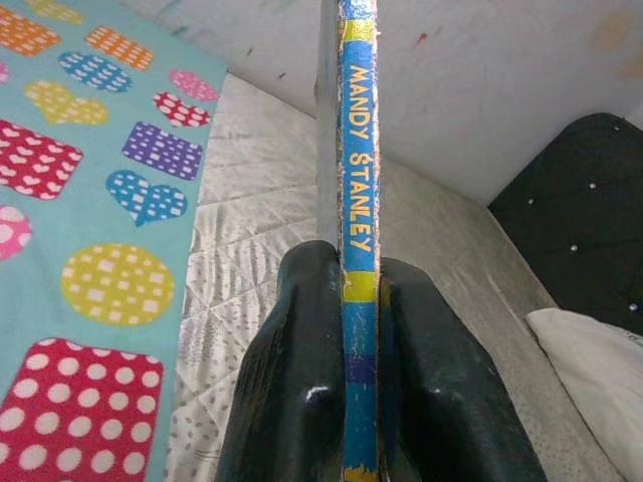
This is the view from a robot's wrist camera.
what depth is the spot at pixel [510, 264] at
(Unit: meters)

about 1.38 m

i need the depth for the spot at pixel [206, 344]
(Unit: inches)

about 20 in

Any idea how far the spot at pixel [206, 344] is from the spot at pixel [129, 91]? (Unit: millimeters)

about 578 mm

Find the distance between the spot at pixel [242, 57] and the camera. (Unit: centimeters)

about 120 cm

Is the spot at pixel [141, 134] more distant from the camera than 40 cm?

yes

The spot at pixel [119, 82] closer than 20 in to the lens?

no

